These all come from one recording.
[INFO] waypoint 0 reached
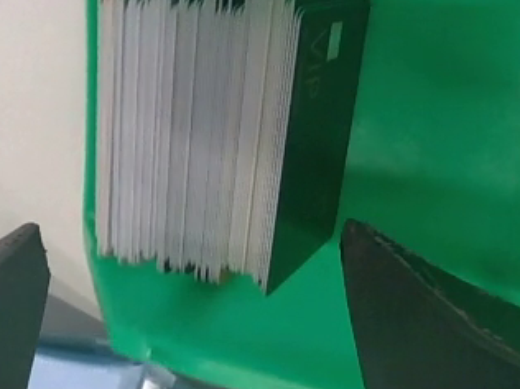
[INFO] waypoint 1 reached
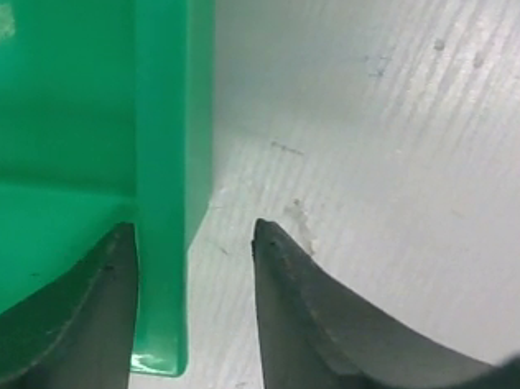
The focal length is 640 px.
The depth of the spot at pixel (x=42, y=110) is 21 cm.
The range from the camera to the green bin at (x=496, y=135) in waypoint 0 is 21 cm.
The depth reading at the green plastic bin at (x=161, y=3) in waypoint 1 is 12 cm.
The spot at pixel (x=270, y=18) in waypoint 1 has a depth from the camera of 19 cm.
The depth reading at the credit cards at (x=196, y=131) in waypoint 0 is 18 cm.
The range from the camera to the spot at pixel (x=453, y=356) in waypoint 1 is 8 cm.
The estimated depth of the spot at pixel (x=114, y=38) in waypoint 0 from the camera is 18 cm.
